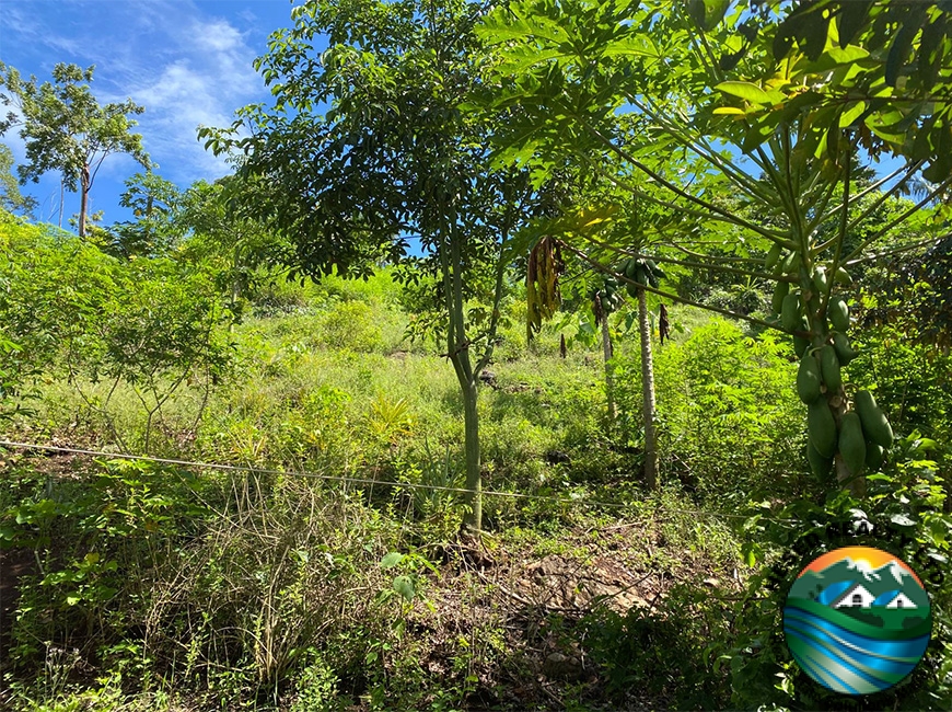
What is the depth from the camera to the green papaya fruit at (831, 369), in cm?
152.5
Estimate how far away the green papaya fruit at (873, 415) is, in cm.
148.2
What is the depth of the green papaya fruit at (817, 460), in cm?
163.1
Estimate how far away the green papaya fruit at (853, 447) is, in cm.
146.9
